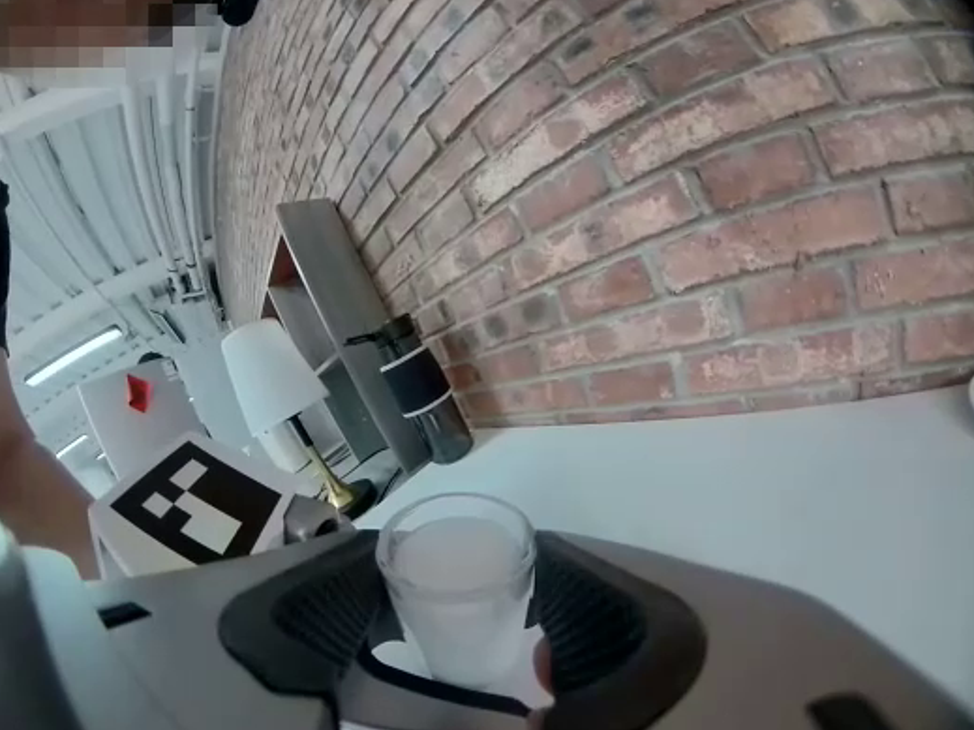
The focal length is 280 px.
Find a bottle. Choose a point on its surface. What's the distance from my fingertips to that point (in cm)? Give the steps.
Where the fingertips would meet: at (436, 528), depth ≈ 10.7 cm
Bottle: at (411, 370), depth ≈ 42.4 cm
Ahead = object depth - fingertip depth = 42.4 - 10.7 = 31.7 cm
Right of the fingertips ≈ -5.8 cm
Down from the fingertips ≈ -9.2 cm
Distance = √(ahead² + right² + down²) = √(31.7² + (-5.8)² + (-9.2)²) = 33.5 cm
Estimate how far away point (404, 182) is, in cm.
38.6
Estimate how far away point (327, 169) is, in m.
0.49
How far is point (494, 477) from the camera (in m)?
0.37
